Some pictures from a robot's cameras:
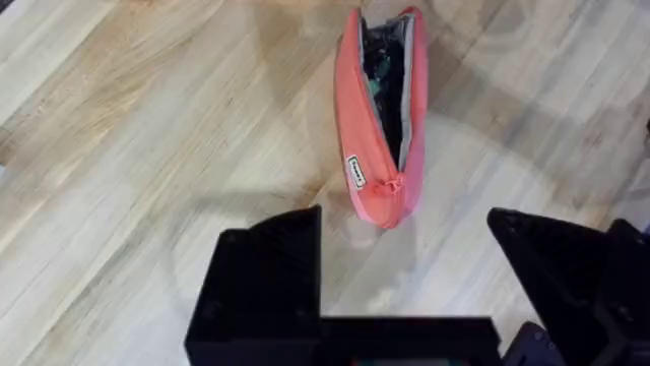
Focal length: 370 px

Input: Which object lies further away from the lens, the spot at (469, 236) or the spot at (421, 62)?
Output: I'd go with the spot at (469, 236).
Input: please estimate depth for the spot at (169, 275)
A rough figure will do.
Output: Its depth is about 40 cm.
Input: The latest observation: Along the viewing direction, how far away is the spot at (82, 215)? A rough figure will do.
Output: Approximately 40 cm.
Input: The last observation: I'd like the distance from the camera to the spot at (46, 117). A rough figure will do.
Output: Looks like 41 cm.
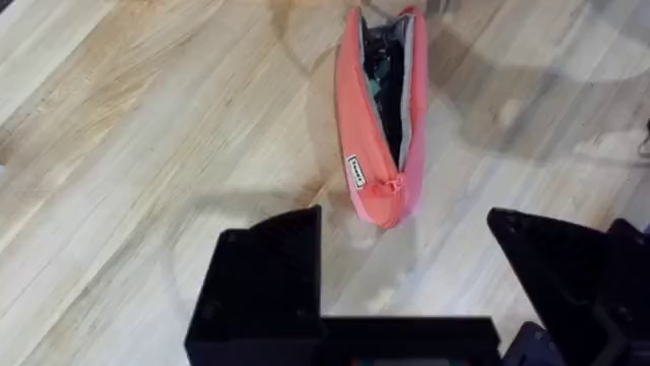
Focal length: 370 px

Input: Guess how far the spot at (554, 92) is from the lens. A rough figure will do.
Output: The camera is 47 cm from the spot at (554, 92).
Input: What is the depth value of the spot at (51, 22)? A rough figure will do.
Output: I'd say 42 cm.
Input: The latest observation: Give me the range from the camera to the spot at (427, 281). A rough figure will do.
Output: It's about 43 cm away.
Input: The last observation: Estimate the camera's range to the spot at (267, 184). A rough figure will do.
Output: That's 42 cm.
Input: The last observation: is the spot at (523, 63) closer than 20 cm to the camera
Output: no
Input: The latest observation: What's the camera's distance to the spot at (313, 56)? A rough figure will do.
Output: Roughly 45 cm from the viewpoint.
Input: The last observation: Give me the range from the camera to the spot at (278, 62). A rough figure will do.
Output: The camera is 44 cm from the spot at (278, 62).
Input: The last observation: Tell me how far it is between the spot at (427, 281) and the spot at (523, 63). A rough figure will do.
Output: 30 cm or so.
